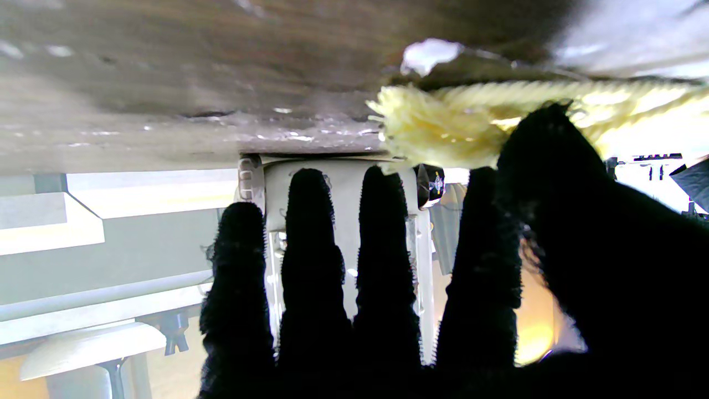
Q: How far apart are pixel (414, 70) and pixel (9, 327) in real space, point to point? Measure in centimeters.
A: 54.4
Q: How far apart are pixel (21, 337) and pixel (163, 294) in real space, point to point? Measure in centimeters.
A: 15.4
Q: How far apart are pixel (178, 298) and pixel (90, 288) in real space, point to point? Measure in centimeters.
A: 10.7
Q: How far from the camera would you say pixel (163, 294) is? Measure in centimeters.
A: 43.5
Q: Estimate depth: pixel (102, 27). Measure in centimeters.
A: 4.2
